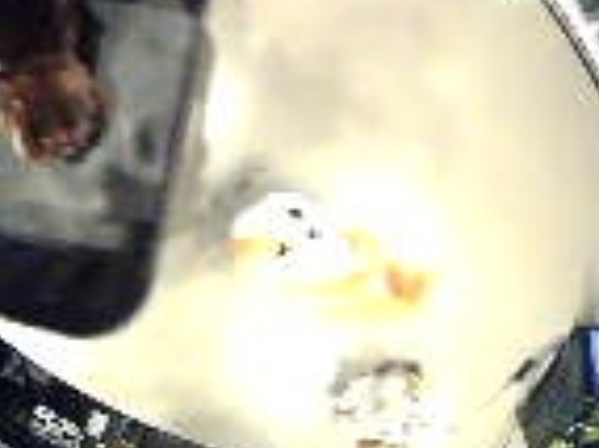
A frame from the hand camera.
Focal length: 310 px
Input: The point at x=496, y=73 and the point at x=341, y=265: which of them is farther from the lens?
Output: The point at x=496, y=73.
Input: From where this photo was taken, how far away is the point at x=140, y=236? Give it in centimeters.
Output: ~28.3 centimetres.
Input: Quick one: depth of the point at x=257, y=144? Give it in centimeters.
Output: ~31.1 centimetres.
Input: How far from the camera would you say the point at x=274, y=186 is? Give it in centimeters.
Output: ~32.2 centimetres.
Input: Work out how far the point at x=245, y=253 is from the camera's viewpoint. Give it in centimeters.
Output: ~25.5 centimetres.
